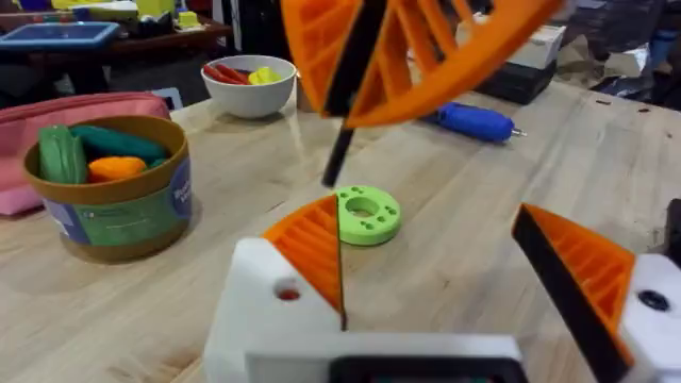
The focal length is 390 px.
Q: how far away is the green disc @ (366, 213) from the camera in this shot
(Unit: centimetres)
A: approx. 45.5 centimetres
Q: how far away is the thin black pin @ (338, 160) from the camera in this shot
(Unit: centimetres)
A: approx. 12.1 centimetres
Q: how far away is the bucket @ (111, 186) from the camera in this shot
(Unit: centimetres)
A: approx. 32.1 centimetres
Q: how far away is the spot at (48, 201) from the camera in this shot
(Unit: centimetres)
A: approx. 33.3 centimetres
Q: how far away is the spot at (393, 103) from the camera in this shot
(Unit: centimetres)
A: approx. 9.9 centimetres
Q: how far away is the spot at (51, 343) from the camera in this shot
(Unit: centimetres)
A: approx. 31.0 centimetres
